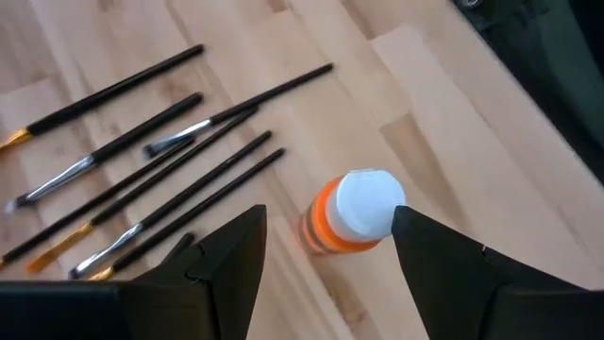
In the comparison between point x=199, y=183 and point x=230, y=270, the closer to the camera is point x=230, y=270.
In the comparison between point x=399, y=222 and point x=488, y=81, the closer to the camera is point x=399, y=222.
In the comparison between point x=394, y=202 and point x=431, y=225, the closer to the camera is point x=431, y=225.
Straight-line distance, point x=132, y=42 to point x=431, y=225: 25 cm.
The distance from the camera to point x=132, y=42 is 23 cm.
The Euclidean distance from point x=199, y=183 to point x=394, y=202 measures 14 cm.
